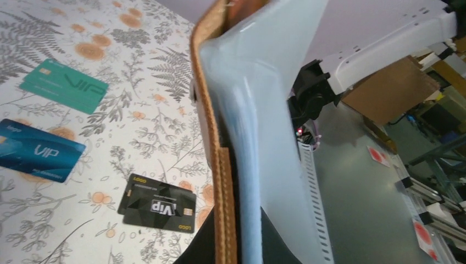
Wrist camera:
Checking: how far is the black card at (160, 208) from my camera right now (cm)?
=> 29.2cm.
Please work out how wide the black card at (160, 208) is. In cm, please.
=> 5.2cm.
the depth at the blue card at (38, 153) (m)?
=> 0.257m.
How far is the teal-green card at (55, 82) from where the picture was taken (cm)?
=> 31.8cm.
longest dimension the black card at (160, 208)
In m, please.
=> 0.083m.
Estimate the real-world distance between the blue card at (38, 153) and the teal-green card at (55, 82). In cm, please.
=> 11.2cm.
